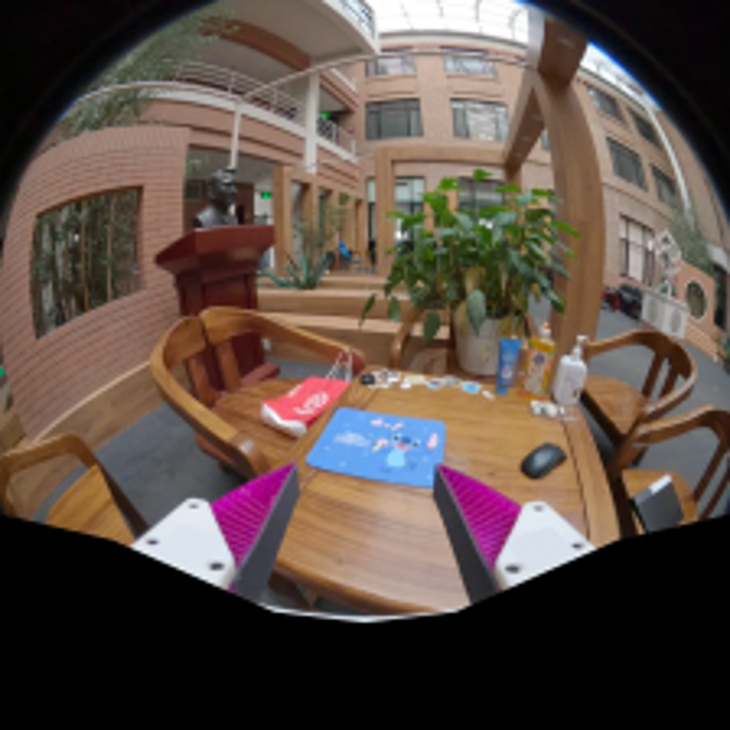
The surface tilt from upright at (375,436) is 89°.
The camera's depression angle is 25°.
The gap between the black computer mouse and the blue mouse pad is 166 mm.
